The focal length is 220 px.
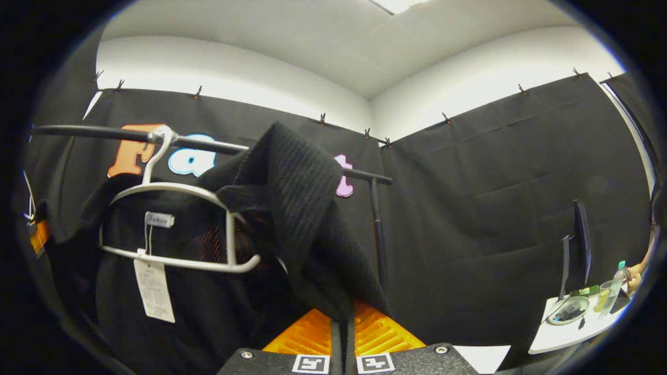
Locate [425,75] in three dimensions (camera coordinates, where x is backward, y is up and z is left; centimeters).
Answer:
(-178.7, 131.0, -92.5)

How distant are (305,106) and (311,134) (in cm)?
79.7

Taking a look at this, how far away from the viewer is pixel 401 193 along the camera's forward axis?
1378 millimetres

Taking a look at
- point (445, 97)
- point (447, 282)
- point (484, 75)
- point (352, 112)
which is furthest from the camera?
point (352, 112)

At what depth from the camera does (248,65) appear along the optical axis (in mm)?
1527

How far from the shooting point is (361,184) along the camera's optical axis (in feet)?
4.399

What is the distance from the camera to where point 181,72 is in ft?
3.629

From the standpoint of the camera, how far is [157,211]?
190 millimetres

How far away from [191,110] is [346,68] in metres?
1.707

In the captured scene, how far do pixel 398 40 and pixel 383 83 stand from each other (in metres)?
0.679

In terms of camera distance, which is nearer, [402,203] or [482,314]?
[482,314]

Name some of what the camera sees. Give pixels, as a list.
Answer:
- black rail (102, 131)
- white hanger (231, 240)
- dark monitor (577, 244)
- white side table (570, 330)
- black ribbed jacket (304, 217)
- paper tag (154, 290)

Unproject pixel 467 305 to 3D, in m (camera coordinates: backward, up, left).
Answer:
(-0.796, -0.685, -0.694)

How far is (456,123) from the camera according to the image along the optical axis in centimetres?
116.4

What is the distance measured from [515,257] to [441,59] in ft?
6.831

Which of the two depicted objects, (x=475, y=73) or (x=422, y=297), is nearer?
(x=422, y=297)

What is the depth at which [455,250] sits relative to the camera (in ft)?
3.213

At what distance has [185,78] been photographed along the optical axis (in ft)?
3.708
